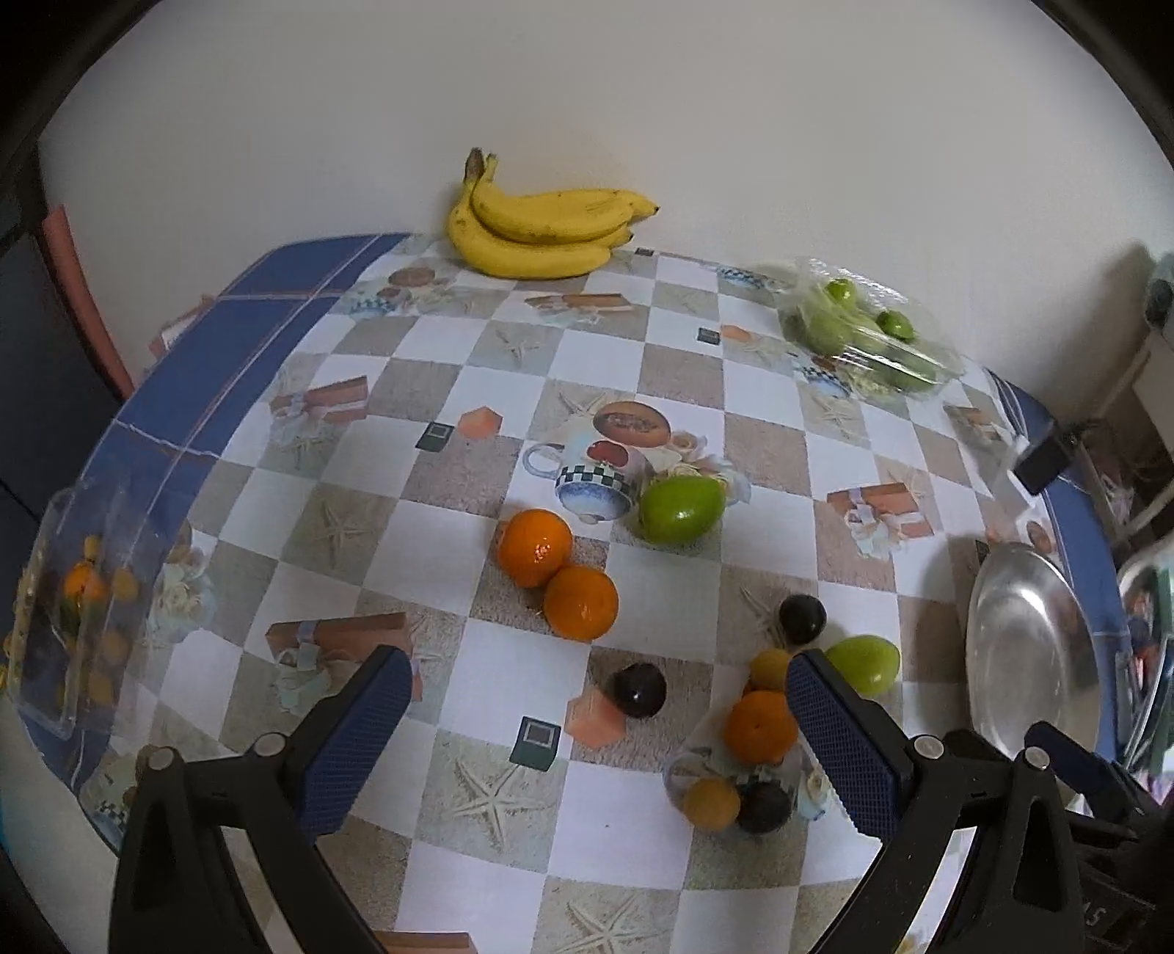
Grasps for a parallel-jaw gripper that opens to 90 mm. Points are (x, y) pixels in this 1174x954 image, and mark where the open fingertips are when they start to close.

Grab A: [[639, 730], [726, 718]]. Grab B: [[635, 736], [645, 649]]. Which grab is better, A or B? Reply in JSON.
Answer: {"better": "B", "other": "slips"}

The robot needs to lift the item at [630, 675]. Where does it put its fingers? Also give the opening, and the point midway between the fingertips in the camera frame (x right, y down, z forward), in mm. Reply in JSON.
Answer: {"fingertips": [[605, 657], [669, 729]], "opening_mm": 48, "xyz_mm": [20, 85, 206]}

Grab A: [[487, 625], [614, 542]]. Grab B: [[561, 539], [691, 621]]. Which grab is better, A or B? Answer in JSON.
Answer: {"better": "A", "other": "finger_hits_object"}

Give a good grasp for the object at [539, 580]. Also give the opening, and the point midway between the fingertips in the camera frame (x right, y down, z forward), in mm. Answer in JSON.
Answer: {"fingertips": [[513, 619], [597, 556]], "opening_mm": 56, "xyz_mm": [-19, 36, 227]}

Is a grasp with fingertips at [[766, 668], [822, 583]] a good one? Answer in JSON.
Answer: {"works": false, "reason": "blocked"}

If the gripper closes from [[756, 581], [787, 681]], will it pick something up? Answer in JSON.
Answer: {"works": false, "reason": "slips"}

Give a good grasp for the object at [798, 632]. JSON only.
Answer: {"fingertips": [[774, 586], [818, 658]]}

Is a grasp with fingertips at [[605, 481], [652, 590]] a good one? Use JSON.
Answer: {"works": false, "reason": "slips"}

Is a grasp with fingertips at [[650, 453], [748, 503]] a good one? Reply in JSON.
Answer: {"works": false, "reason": "slips"}

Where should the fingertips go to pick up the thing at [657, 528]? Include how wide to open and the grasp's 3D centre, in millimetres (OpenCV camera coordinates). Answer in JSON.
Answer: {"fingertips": [[626, 489], [731, 544]], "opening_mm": 68, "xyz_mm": [48, 0, 256]}

